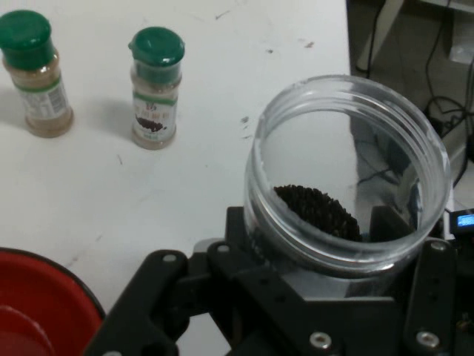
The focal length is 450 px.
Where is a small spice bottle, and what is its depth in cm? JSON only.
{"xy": [30, 53], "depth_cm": 30.5}
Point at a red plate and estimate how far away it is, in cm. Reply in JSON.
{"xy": [52, 314], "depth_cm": 27.5}
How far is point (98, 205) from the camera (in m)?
0.36
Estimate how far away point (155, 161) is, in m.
0.39
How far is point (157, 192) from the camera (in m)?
0.37
